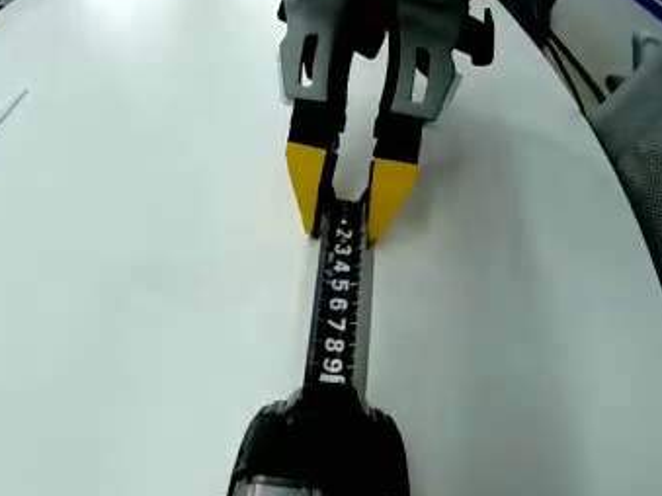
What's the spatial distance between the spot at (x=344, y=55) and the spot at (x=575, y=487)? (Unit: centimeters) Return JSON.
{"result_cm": 23.6}
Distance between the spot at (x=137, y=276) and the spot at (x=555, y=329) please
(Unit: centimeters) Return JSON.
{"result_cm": 22.4}
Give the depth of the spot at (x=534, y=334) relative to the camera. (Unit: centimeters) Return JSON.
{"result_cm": 18.8}
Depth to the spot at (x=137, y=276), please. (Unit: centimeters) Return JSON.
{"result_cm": 20.8}
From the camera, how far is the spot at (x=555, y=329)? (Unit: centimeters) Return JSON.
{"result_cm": 19.0}
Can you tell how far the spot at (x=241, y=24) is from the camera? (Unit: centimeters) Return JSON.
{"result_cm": 40.9}
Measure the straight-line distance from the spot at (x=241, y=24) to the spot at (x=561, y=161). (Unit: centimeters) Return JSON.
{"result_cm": 35.2}
